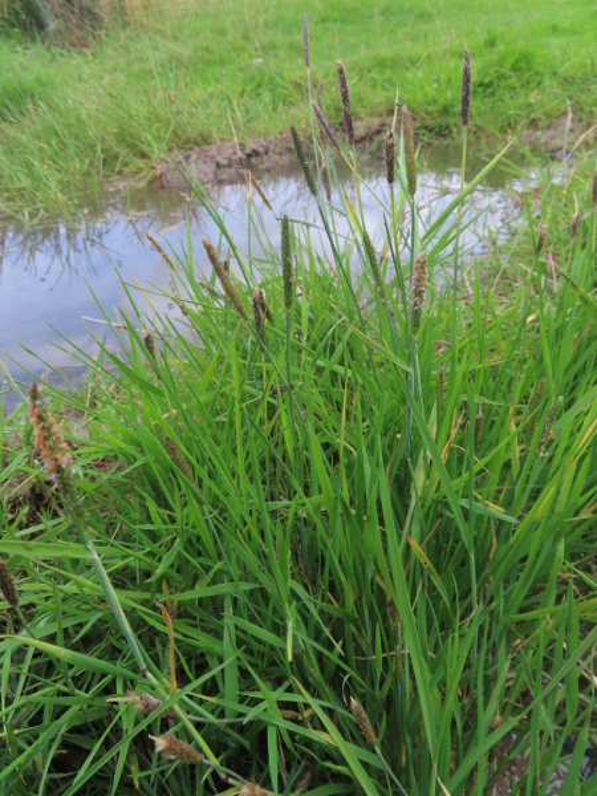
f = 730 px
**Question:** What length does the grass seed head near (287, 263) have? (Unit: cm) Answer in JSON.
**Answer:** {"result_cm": 4.3}

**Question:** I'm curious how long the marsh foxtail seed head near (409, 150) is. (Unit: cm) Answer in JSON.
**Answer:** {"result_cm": 4.6}

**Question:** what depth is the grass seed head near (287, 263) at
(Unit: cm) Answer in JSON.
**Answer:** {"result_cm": 32.1}

